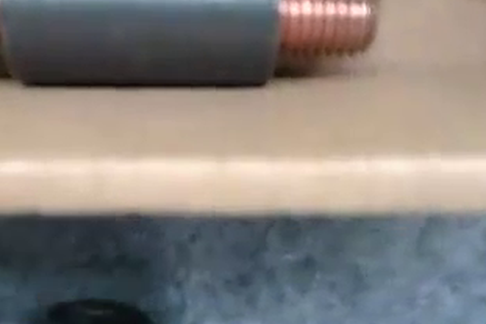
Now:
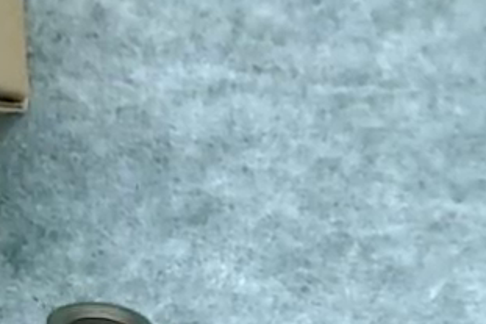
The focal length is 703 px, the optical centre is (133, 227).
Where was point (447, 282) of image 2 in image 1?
out of view
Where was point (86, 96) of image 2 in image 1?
out of view
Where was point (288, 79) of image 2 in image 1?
out of view
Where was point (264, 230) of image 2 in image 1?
out of view
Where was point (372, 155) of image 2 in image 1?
out of view
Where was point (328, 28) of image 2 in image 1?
out of view
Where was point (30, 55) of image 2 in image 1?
out of view
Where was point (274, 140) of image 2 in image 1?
out of view
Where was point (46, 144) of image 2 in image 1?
out of view
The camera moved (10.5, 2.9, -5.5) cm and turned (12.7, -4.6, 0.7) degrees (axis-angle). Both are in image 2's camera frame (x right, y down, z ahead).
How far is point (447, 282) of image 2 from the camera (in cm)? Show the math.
Same point in image 1: out of view, so can't triangulate
Estimated depth ≈ 14.4 cm
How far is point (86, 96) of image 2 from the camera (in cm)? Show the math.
Same point in image 1: out of view, so can't triangulate
Estimated depth ≈ 15.0 cm
